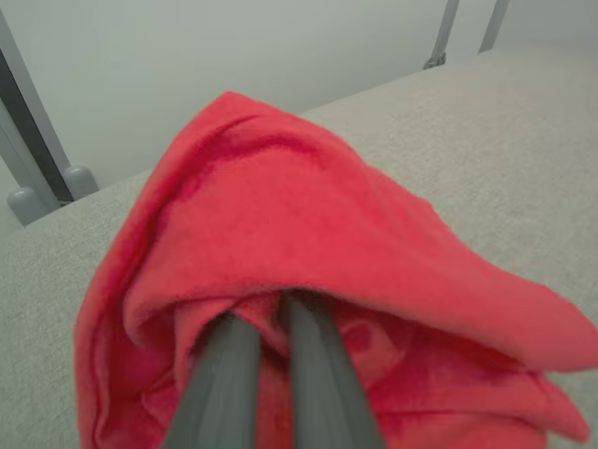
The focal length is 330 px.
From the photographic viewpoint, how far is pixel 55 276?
190mm

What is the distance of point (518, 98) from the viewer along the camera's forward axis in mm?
383

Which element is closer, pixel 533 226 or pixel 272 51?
pixel 533 226

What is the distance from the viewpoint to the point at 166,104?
52.8 centimetres

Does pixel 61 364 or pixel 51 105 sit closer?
pixel 61 364

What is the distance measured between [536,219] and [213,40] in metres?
0.524

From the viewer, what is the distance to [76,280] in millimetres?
186

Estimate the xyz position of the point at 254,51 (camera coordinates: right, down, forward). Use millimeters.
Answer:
(-83, -324, 593)

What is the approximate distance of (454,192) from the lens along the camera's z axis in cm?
24.5

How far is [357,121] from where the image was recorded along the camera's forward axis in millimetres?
342

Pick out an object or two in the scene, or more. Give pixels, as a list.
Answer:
- red garment [319, 237]

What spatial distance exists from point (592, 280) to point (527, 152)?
14.1 cm

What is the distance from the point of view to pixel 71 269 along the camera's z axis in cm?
19.3

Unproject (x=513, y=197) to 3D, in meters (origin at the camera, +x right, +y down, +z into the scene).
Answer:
(0.157, -0.020, 0.243)

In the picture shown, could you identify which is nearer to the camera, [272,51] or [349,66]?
[272,51]

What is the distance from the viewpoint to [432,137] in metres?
0.308

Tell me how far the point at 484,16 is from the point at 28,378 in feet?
3.839

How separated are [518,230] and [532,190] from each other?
54mm
